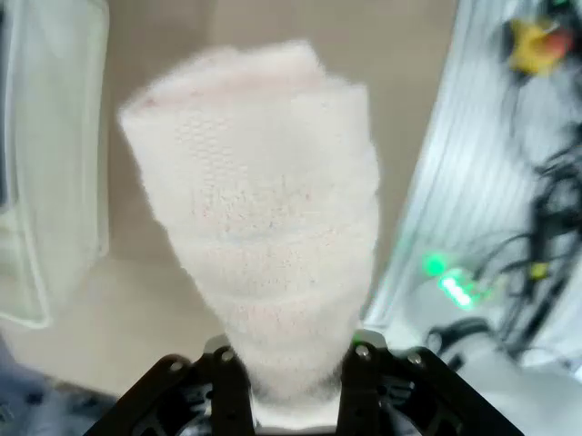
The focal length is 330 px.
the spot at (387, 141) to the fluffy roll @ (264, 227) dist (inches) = 10.7
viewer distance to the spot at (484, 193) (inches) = 19.6
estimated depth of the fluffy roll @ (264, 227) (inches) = 3.0
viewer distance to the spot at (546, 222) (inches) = 19.7
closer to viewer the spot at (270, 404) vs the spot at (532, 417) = spot at (270, 404)
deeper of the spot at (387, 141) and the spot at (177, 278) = spot at (177, 278)
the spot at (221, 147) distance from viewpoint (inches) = 2.7
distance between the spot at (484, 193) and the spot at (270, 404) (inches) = 21.2
